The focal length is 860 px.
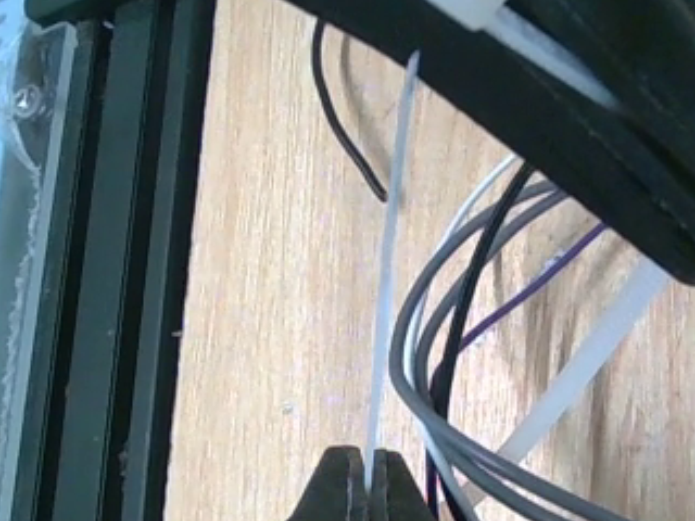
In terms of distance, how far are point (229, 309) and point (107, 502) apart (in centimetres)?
6.7

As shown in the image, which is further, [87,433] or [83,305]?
[83,305]

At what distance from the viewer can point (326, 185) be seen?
0.242m

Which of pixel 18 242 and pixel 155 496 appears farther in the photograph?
pixel 18 242

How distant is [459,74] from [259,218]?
6.60 inches

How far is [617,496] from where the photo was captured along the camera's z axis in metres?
0.169

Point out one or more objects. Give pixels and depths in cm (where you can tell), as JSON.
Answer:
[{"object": "zip tie", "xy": [385, 287]}, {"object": "black frame rail", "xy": [96, 276], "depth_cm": 28.0}]

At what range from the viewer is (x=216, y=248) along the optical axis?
0.846ft

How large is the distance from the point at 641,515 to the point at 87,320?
0.599 ft

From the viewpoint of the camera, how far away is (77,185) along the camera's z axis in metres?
0.304

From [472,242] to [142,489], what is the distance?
11.7 centimetres

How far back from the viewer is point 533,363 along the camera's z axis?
0.191m

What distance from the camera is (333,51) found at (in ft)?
0.852

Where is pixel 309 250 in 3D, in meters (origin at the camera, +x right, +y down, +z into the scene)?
(-0.010, -0.002, 0.238)

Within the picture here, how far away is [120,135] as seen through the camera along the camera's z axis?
297 millimetres

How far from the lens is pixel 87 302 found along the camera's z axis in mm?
278

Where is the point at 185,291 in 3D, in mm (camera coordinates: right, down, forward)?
(-49, 10, 264)
